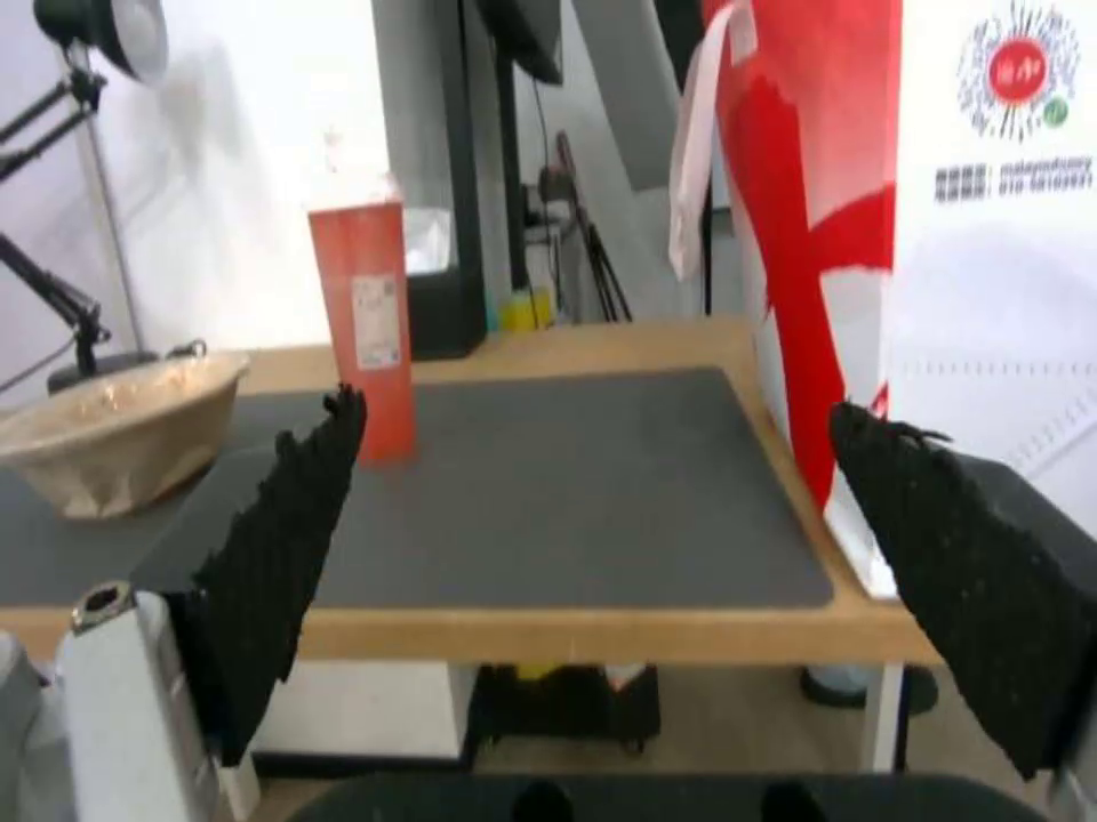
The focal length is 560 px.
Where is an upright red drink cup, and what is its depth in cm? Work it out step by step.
Pixel: (366, 330)
Opposite edges: (332, 332), (406, 320)
Size in the image = √((406 - 332)² + (332 - 320)²) = 75 px
Real size ≈ 6.3 cm
Depth = focal length × real size / size in the image = 560 × 6.3 / 75 = 47.0 cm
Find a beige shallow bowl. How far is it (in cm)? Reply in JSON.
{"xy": [114, 427], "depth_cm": 42.0}
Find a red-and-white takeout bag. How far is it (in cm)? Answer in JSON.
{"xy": [915, 230], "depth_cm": 26.4}
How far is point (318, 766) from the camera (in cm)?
122.6
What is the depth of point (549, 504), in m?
0.418
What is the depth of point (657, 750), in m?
1.220
